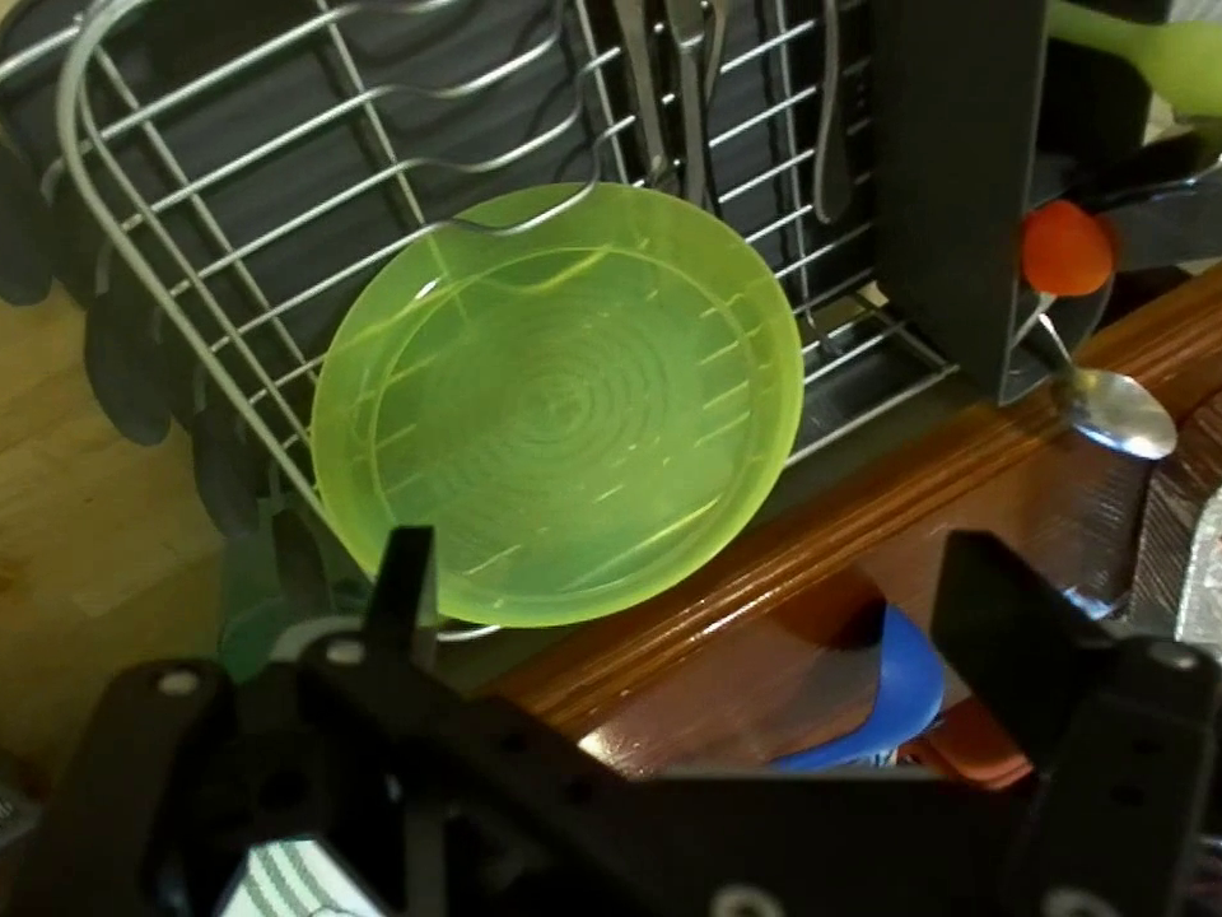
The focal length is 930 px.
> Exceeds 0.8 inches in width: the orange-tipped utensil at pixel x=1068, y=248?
Yep.
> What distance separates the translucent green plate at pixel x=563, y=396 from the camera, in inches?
14.3 inches.
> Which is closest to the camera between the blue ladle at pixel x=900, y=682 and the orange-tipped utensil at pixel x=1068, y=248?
The orange-tipped utensil.
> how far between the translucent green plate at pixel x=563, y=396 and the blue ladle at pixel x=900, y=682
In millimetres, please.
266 millimetres.
